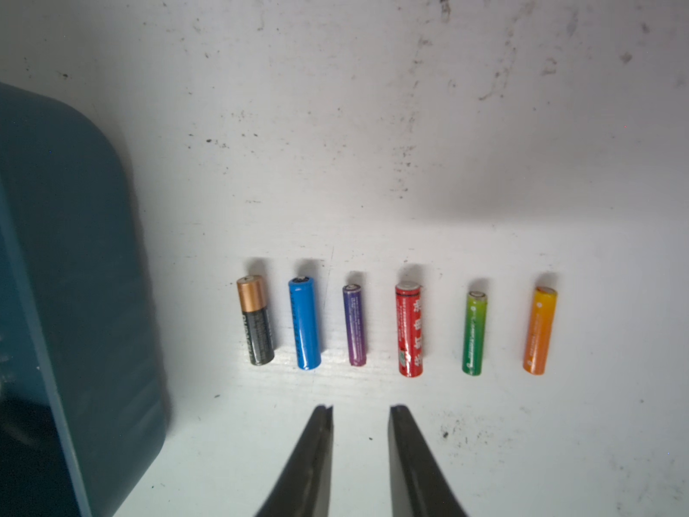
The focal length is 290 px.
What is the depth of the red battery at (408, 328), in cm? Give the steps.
Physical span ≈ 4.9 cm
Opposite edges: (407, 281), (411, 377)
Apparent span = √((411 - 407)² + (377 - 281)²) = 96 px
Depth = focal length × physical span / apparent span = 290 × 4.9 / 96 = 14.8 cm
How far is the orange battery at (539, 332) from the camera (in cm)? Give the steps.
Physical span ≈ 4.5 cm
Opposite edges: (533, 374), (546, 287)
Apparent span = √((546 - 533)² + (374 - 287)²) = 88 px
Depth = focal length × physical span / apparent span = 290 × 4.5 / 88 = 14.8 cm
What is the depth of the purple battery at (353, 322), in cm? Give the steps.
Physical span ≈ 4.5 cm
Opposite edges: (351, 284), (357, 366)
Apparent span = √((357 - 351)² + (366 - 284)²) = 82 px
Depth = focal length × physical span / apparent span = 290 × 4.5 / 82 = 15.9 cm
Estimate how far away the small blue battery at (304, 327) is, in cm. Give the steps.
Physical span ≈ 5.0 cm
Opposite edges: (300, 276), (309, 369)
Apparent span = √((309 - 300)² + (369 - 276)²) = 93 px
Depth = focal length × physical span / apparent span = 290 × 5.0 / 93 = 15.6 cm
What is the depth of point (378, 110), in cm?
14.0
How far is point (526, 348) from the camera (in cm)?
15.6
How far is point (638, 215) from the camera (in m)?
0.137
